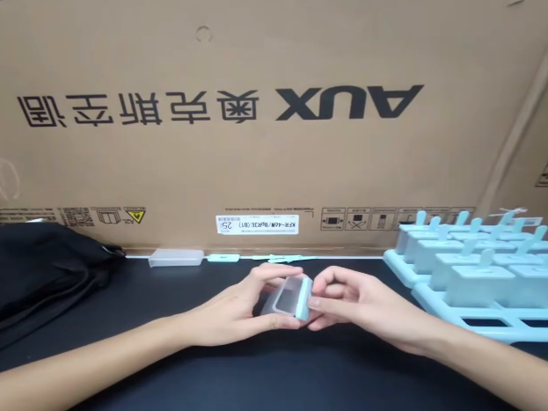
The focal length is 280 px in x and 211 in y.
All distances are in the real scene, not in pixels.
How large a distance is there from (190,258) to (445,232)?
404 mm

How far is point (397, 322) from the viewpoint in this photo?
21.9 cm

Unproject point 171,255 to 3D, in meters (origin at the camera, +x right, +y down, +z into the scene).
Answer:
(-0.185, 0.120, 0.485)

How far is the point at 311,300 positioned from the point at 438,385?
166 millimetres

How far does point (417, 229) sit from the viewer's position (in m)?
0.436

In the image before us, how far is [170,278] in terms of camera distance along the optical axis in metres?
0.452

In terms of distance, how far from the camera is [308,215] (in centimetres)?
48.3

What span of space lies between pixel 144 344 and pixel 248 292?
4.39 inches

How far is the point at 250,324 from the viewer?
25.3cm

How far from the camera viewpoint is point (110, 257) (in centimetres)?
43.6

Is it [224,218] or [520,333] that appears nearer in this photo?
[520,333]

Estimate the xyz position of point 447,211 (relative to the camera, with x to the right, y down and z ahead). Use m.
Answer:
(0.289, 0.017, 0.480)

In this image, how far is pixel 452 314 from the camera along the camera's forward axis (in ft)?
1.001

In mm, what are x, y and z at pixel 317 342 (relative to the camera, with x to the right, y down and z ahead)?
(47, 194, 272)

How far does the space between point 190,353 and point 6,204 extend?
1.668ft

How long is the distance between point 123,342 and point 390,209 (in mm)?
449

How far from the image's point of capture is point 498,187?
0.467 metres

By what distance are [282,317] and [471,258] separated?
0.822 ft

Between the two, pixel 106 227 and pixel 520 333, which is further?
pixel 106 227

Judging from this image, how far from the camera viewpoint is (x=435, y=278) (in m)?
0.355
